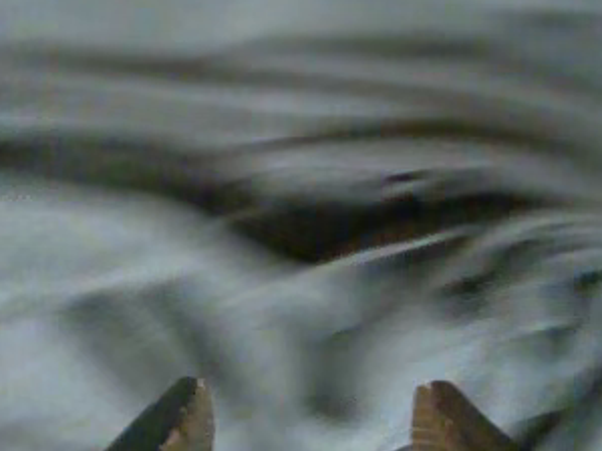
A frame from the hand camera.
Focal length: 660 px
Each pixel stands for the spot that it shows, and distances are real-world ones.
How far is pixel column 49, row 59 to pixel column 492, row 139? No need to be exact. Spell it out. Thirteen centimetres
Distance between pixel column 462, row 429 and pixel column 456, row 152 please
No need to be exact. Spell it out. Eleven centimetres
Does the camera see pixel column 99, row 423 from a shorter distance than pixel column 456, row 152? Reply YES or NO. NO
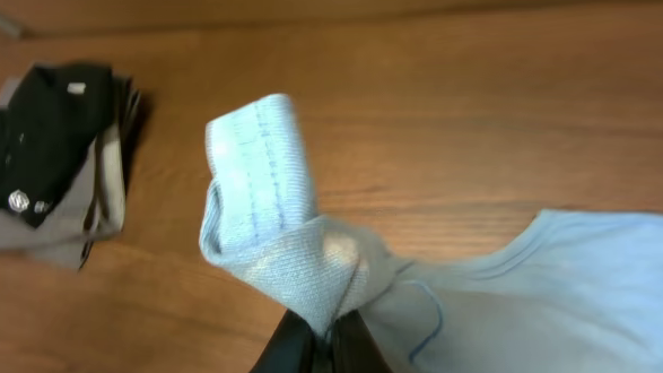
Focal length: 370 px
How far is pixel column 224, row 110 to pixel column 560, row 289? No need to be exact. Spell it out. Forty-eight centimetres
Distance between pixel column 460, row 20 and pixel column 169, row 228 please
No need to be exact. Spell it out. Forty-nine centimetres
Does the camera see pixel column 224, row 110 from a shorter distance than pixel column 560, row 289? Reply YES or NO. NO
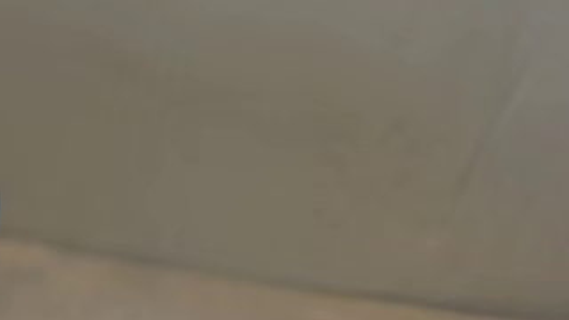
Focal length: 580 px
How far is pixel column 328, row 223 to pixel column 358, row 134? No need to be exact. Spell it out. Eleven centimetres
Distance between pixel column 553, row 185 and pixel column 48, row 91 please
No need to be exact. Spell it out. Fifty-five centimetres
